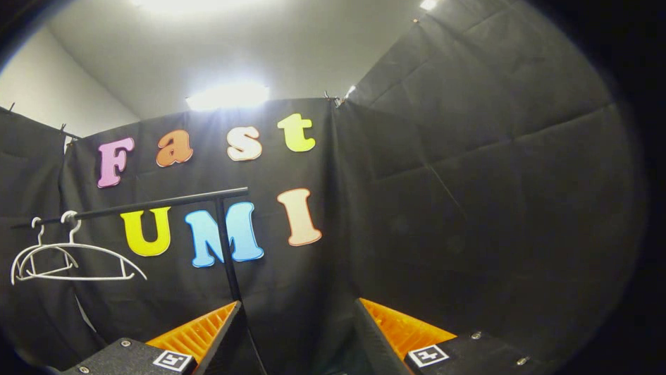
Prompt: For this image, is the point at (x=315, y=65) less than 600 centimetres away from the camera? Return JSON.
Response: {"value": true}

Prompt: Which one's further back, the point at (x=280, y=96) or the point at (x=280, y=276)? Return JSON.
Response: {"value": "point at (x=280, y=96)"}

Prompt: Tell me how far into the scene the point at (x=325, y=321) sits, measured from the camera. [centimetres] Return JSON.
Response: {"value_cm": 100.1}

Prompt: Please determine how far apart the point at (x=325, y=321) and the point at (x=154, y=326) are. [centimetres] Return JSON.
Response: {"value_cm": 91.3}

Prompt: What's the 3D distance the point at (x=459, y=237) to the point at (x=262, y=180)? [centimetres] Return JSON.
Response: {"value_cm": 94.3}

